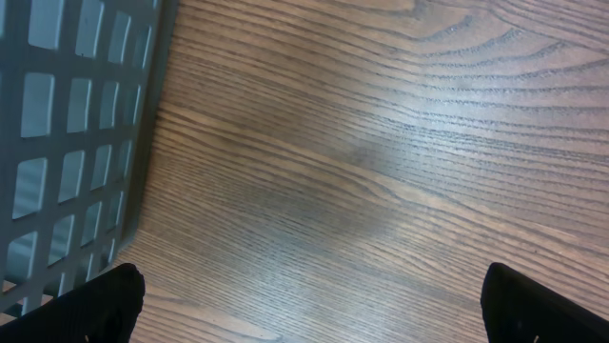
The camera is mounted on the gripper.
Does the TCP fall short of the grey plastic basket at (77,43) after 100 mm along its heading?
no
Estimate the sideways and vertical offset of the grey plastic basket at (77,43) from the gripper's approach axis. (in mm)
103 to the left; 64 up
